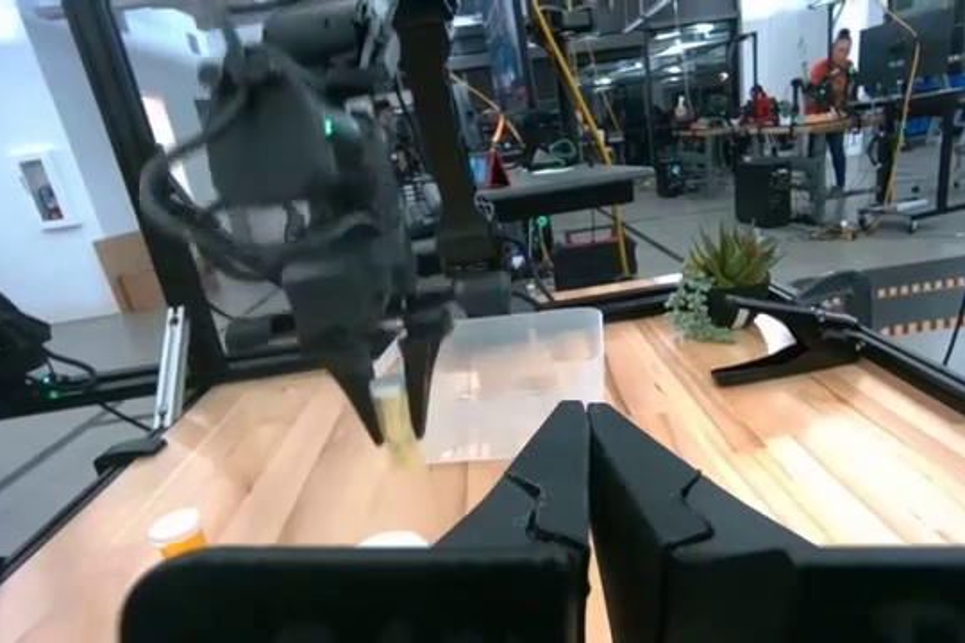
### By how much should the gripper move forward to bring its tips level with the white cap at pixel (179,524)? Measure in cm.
17.8 cm

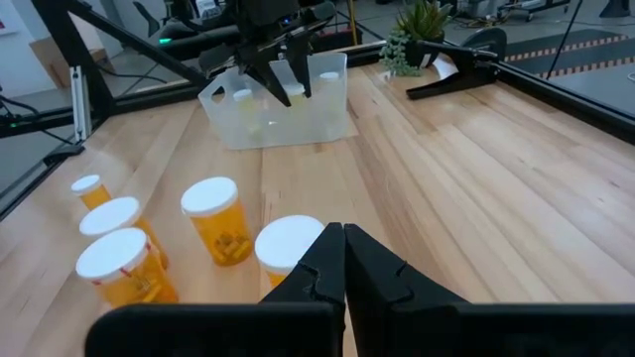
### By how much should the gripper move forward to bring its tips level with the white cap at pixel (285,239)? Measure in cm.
7.8 cm

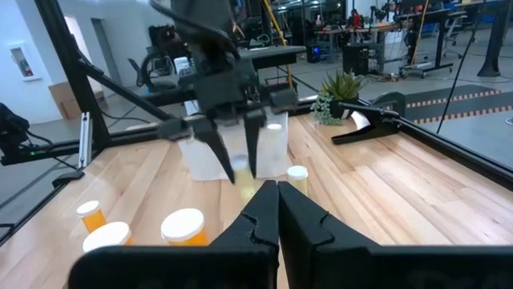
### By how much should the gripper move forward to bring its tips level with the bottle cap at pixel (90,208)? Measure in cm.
18.5 cm

